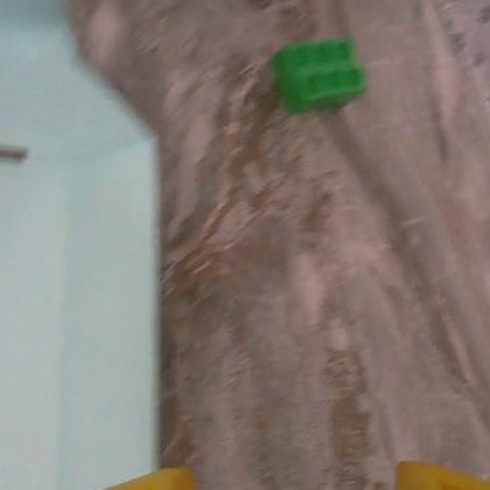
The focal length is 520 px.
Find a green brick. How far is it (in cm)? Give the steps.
Location: (319, 75)
Edge pixels: (276, 81), (361, 68)
Apparent size = sqrt((361 - 276)^2 + (81 - 68)^2) = 86 px
True size ≈ 5.1 cm
Distance = focal length * true size / apparent size = 520 * 5.1 / 86 = 30.8 cm
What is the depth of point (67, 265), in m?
0.198
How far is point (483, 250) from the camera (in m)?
0.360
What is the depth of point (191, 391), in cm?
23.3
